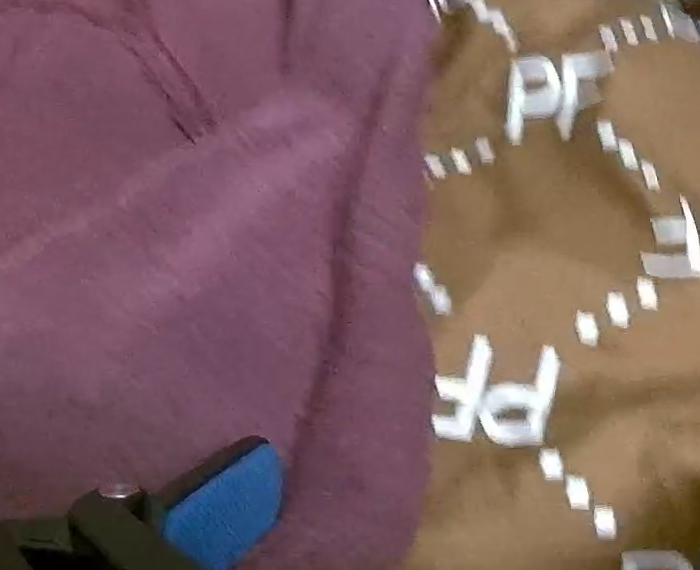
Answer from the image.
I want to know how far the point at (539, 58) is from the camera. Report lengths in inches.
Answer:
8.8 in
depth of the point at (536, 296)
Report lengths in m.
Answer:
0.182 m
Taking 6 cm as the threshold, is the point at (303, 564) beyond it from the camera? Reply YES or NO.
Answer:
YES
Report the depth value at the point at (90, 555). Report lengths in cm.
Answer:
8.5 cm
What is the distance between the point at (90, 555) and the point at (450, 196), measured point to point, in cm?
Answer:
15.0 cm
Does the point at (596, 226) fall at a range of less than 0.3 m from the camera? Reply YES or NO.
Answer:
YES
